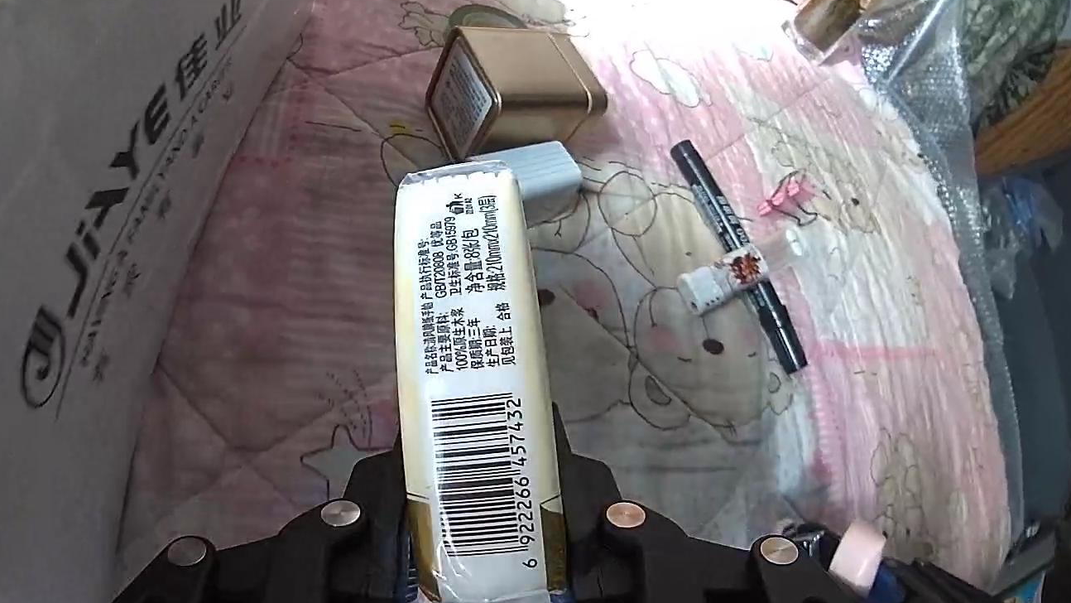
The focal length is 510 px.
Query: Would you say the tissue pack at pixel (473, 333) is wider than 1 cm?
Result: Yes
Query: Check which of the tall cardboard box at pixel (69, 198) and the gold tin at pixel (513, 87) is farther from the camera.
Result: The gold tin
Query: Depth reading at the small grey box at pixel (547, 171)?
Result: ~18.2 cm
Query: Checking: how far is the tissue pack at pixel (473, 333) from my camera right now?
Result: ~9.1 cm
